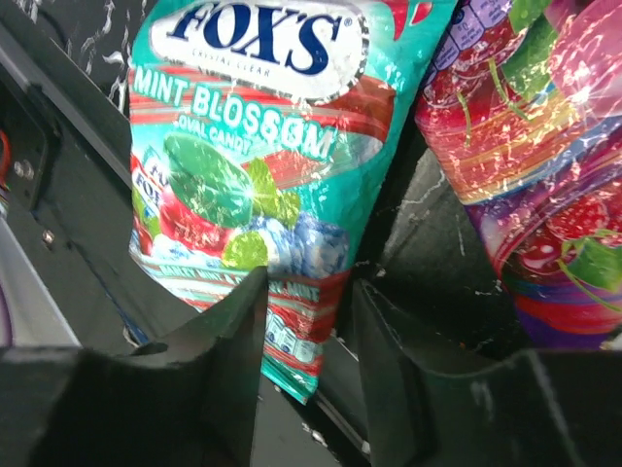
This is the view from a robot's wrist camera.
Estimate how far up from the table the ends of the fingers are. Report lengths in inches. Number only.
0.6
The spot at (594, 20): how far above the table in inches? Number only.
1.1
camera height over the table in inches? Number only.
5.5
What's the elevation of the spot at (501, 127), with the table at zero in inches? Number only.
0.8
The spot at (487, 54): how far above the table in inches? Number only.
0.8
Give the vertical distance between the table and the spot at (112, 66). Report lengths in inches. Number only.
0.0
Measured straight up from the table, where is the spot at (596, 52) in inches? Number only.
1.1
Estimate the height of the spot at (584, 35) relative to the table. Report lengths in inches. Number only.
1.0
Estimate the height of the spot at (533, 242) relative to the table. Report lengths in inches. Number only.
0.7
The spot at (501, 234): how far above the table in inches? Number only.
0.6
